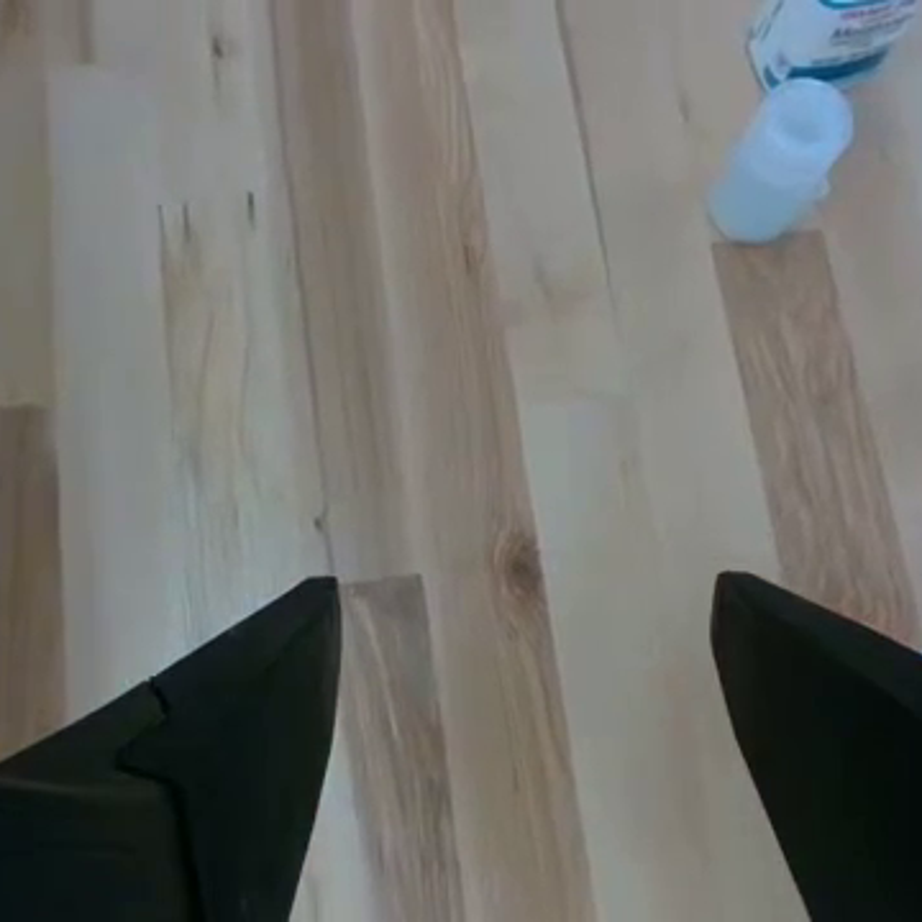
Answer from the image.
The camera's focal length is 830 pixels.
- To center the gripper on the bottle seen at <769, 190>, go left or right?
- Right.
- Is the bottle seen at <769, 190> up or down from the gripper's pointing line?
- Up.
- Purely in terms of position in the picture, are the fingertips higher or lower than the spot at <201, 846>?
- Higher.
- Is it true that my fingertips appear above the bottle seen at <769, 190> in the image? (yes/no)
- No.
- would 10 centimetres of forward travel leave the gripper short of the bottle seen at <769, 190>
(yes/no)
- Yes.
